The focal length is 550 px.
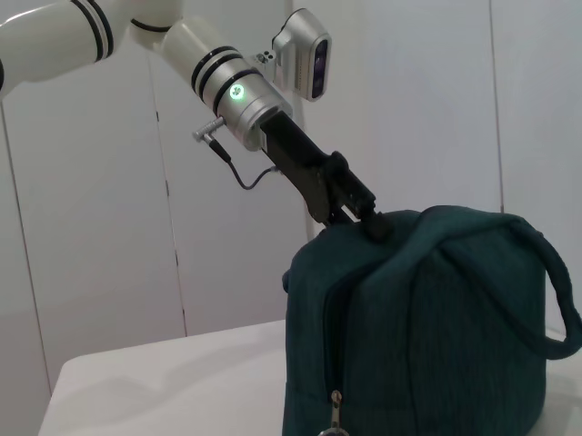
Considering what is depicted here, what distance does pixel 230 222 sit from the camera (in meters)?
1.582

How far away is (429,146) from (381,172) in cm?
17.0

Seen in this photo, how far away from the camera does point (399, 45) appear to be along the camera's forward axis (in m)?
0.884

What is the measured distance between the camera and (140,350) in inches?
29.38

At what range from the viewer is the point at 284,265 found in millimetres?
1616

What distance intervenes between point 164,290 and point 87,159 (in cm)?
41.9

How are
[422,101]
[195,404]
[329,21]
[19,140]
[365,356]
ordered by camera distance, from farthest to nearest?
[19,140] > [329,21] > [422,101] > [195,404] > [365,356]

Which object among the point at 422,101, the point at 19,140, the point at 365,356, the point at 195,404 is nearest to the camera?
the point at 365,356

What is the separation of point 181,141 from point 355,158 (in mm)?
628

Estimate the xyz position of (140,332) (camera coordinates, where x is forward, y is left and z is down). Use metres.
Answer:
(1.587, 0.450, 0.323)

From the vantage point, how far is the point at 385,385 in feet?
1.219

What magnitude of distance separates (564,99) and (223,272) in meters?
1.157

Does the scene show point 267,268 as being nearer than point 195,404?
No

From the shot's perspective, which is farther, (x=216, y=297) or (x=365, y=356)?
(x=216, y=297)

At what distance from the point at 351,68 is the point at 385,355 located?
0.792 meters

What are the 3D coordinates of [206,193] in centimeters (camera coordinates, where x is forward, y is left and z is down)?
(156.5, 25.7, -7.5)

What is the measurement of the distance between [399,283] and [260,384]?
1.024 ft

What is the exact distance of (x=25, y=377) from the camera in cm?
152.9

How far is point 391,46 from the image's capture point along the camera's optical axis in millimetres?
906

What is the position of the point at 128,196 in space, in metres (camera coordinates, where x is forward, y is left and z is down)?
(1.541, 0.470, -0.066)

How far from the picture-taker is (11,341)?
1.512 m

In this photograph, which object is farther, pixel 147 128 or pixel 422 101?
pixel 147 128

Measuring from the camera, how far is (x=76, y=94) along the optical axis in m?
1.488
